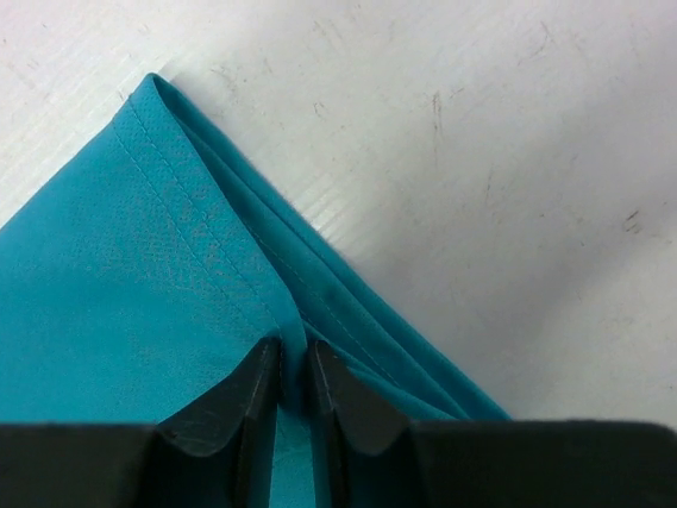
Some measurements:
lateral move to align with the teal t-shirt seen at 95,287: Left by 64 mm
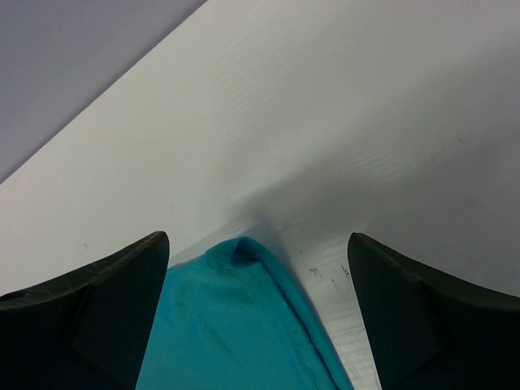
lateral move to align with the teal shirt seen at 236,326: Left by 10 mm
